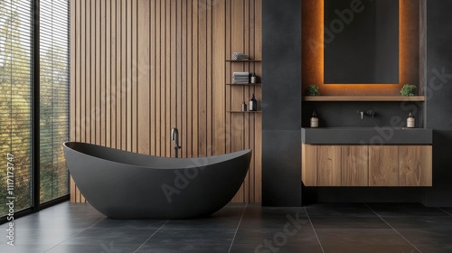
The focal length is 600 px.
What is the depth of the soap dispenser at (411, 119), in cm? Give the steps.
Edge pixels: (410, 111), (410, 128)
Actual span ~ 19.0 cm
Span in the image = 128 - 111 = 17 px
Depth = focal length * actual span / span in the image = 600 * 19.0 / 17 = 670.6 cm
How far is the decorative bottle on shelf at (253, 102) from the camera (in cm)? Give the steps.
Edge pixels: (253, 93), (253, 111)
Actual span ~ 20.5 cm
Span in the image = 111 - 93 = 18 px
Depth = focal length * actual span / span in the image = 600 * 20.5 / 18 = 683.3 cm
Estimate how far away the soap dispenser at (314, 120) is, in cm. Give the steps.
Edge pixels: (314, 111), (314, 127)
Actual span ~ 19.0 cm
Span in the image = 127 - 111 = 16 px
Depth = focal length * actual span / span in the image = 600 * 19.0 / 16 = 712.5 cm
